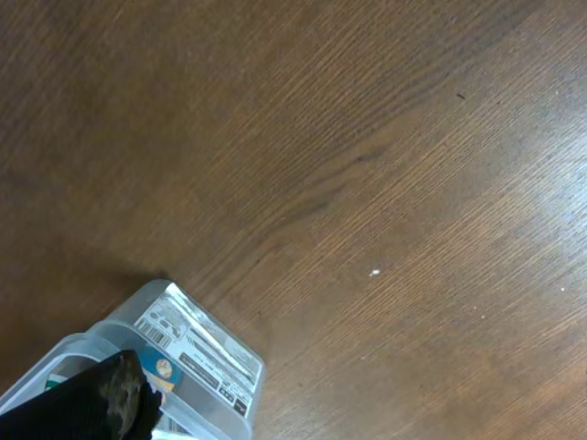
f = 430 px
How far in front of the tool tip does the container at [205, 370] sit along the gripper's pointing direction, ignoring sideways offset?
Approx. 0.132 meters.
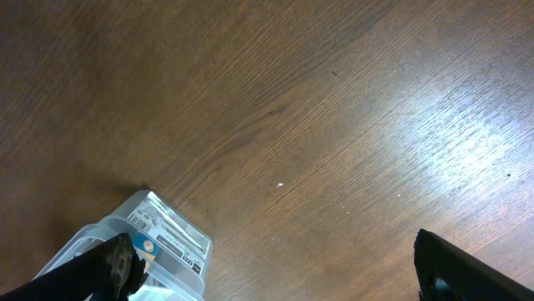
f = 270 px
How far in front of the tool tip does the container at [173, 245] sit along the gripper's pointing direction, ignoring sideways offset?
Approx. 0.134 meters.
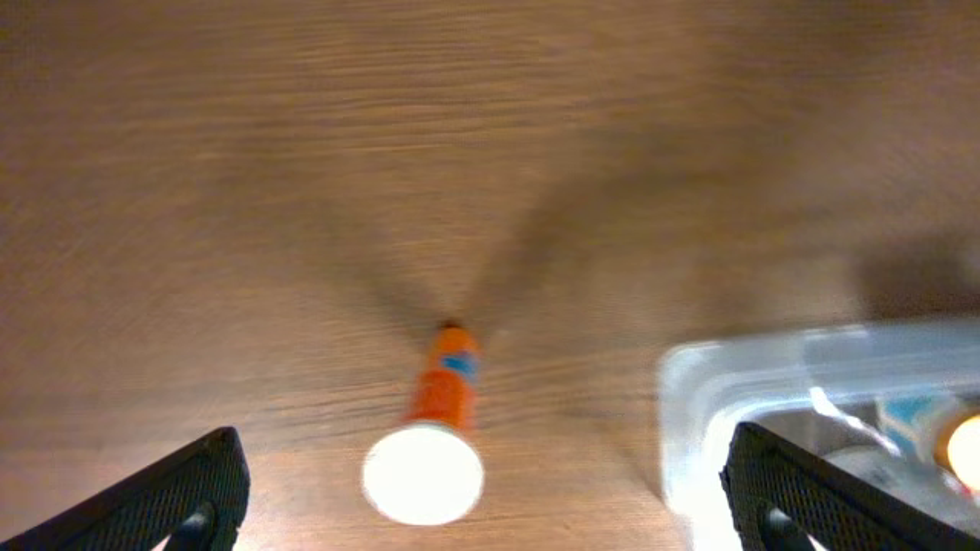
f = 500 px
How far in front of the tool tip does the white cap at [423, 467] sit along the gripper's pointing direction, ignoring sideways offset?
Approx. 0.048 meters.
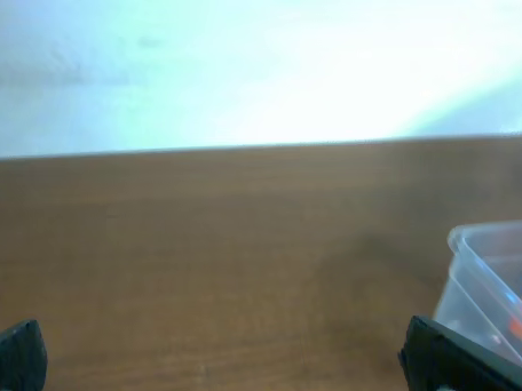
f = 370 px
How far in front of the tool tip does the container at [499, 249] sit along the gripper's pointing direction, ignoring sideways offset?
Approx. 0.188 meters.
